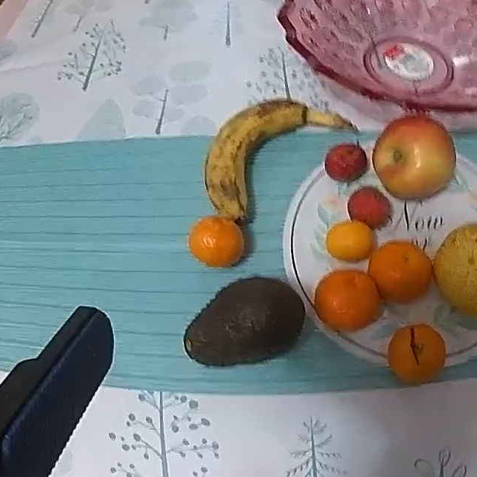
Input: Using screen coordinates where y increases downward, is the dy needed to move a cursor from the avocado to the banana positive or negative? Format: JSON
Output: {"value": "negative"}
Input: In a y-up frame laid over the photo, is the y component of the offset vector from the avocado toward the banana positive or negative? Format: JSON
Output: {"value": "positive"}
